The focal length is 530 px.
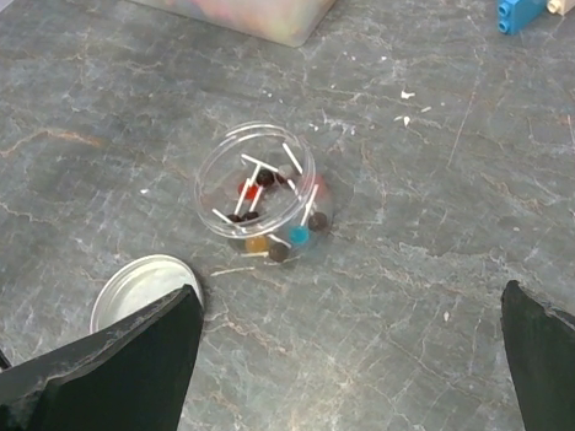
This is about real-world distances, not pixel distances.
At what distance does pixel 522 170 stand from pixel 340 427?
8.19 inches

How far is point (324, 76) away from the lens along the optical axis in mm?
451

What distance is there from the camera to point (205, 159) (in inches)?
17.78

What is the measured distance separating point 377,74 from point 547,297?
0.226 m

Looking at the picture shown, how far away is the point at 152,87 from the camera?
0.517 m

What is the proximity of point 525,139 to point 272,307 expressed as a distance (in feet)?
0.697

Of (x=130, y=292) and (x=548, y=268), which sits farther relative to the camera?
(x=130, y=292)

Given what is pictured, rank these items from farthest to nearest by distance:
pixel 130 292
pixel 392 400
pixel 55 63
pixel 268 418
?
1. pixel 55 63
2. pixel 130 292
3. pixel 268 418
4. pixel 392 400

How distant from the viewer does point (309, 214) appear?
37.6cm

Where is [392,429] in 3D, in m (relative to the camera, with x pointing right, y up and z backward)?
(0.061, -0.125, -0.299)

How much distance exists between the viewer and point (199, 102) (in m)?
0.487

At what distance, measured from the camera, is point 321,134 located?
42.2 cm

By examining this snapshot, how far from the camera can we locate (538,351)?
0.367 ft

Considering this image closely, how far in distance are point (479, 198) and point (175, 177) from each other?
245 mm

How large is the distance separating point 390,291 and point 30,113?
1.354 ft

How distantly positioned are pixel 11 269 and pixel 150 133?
0.159 metres

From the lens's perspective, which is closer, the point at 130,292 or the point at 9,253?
the point at 130,292

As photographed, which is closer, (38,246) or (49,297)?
(49,297)

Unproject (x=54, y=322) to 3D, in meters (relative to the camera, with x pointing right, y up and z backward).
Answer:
(-0.174, -0.081, -0.422)

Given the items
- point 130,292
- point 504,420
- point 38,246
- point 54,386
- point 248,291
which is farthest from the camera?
point 38,246

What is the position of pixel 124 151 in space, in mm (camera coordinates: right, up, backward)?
(-139, 55, -487)

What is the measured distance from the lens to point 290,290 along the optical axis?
36.6 centimetres

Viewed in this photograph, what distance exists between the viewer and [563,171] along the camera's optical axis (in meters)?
0.338
